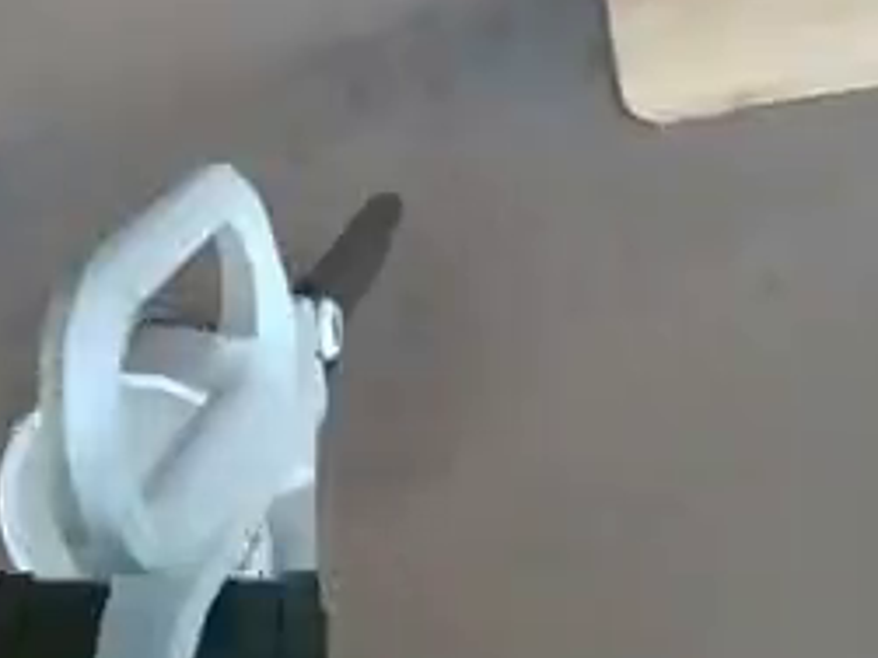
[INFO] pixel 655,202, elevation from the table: 0.0 centimeters
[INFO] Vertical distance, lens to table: 50.9 centimeters
